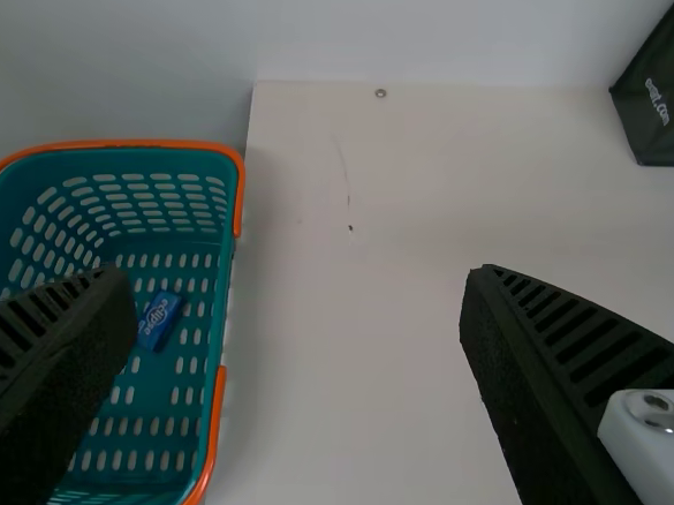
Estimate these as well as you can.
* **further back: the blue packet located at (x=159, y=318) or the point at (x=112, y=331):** the blue packet located at (x=159, y=318)
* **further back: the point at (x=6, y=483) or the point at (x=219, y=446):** the point at (x=219, y=446)
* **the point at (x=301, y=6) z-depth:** 49.4 cm
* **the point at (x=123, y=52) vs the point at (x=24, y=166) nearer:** the point at (x=24, y=166)
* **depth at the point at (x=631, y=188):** 53.1 cm
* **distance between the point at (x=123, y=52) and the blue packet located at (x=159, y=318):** 33.9 cm
